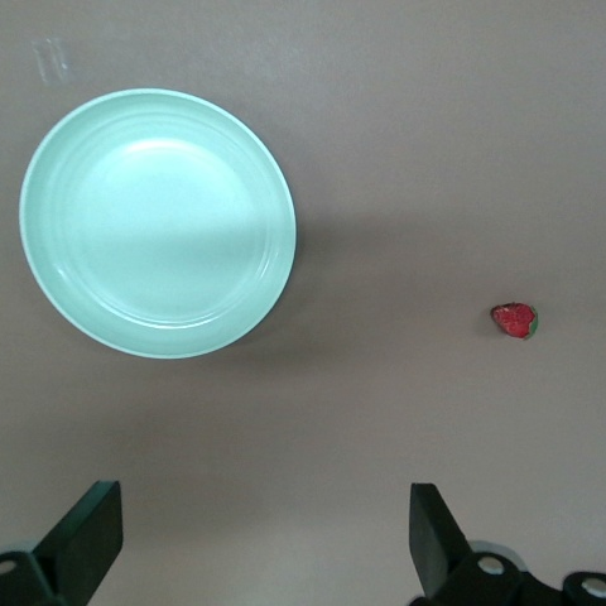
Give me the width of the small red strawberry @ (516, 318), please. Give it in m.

0.039

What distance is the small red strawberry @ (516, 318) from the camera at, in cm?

41.7

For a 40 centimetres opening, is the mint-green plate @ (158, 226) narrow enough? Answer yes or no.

Yes.

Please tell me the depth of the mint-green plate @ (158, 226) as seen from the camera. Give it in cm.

37.6

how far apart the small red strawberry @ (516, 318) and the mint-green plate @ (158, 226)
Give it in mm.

306

